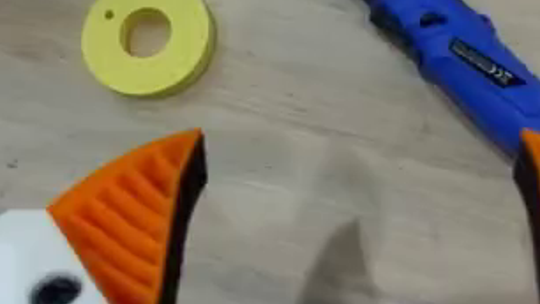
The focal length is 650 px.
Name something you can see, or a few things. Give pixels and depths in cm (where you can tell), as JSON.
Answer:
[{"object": "yellow ring", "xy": [147, 36]}, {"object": "blue screwdriver", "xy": [450, 41], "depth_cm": 39.4}]

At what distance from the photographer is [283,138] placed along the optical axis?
440 millimetres

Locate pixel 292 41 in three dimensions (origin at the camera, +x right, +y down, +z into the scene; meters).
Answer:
(0.016, -0.078, 0.454)

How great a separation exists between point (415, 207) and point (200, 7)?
0.202 metres

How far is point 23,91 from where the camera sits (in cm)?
47.9

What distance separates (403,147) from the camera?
0.426 metres

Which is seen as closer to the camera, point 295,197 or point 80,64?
point 295,197

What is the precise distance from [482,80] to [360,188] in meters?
0.106

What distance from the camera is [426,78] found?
0.432 m

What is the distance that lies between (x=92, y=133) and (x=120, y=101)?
0.095ft

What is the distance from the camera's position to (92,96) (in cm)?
47.0

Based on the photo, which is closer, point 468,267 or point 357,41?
point 468,267

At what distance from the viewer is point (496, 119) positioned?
1.258 ft

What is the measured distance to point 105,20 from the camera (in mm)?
464

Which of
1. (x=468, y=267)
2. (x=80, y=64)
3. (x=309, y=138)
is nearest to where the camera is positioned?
(x=468, y=267)

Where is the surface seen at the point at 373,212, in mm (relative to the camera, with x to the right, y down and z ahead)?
(68, 40, 420)

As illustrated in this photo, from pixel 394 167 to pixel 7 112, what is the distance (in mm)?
274

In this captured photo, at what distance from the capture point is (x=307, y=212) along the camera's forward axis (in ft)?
1.401
